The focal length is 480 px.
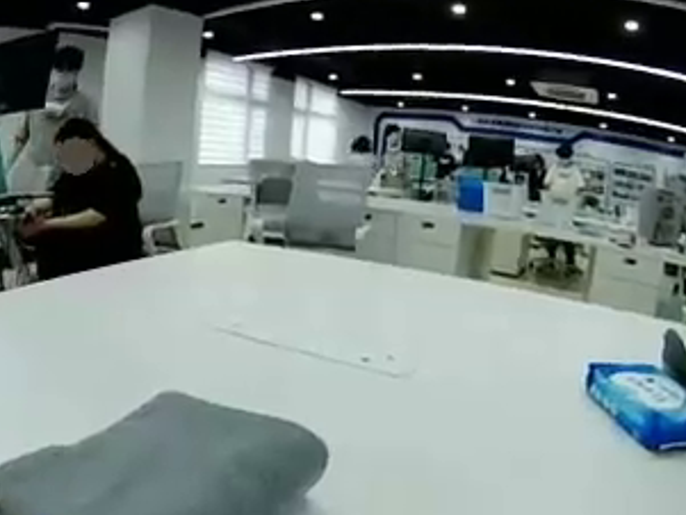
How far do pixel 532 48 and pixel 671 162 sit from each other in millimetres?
2498

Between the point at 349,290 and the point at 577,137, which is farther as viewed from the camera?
the point at 577,137

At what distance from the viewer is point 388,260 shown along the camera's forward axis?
2.795m

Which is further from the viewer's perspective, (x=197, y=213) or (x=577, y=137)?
(x=577, y=137)

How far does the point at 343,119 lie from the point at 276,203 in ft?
11.803

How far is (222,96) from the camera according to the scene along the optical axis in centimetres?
573.3

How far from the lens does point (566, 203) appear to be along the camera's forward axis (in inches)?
122.62

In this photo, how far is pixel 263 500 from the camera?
0.844ft

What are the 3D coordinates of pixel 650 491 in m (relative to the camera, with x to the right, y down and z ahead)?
(0.272, 0.195, 0.322)

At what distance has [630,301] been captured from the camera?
2.324m

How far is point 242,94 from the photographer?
605.4 cm

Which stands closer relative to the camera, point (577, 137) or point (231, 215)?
point (231, 215)

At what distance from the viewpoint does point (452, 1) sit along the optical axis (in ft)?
13.357

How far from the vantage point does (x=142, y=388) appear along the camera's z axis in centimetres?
46.1

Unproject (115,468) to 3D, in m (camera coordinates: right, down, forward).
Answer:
(-0.147, 0.131, 0.262)

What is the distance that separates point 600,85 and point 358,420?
6.430m

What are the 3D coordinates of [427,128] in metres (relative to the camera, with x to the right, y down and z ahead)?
(1.066, -1.661, 5.955)

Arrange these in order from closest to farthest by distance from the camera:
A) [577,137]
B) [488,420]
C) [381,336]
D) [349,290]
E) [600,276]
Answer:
[488,420]
[381,336]
[349,290]
[600,276]
[577,137]

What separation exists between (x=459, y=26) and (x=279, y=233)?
11.309 ft

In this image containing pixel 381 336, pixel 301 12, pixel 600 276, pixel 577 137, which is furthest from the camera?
pixel 577 137

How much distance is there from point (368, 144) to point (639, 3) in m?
3.688

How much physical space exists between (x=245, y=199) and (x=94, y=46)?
283.8 centimetres

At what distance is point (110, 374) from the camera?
48.4cm
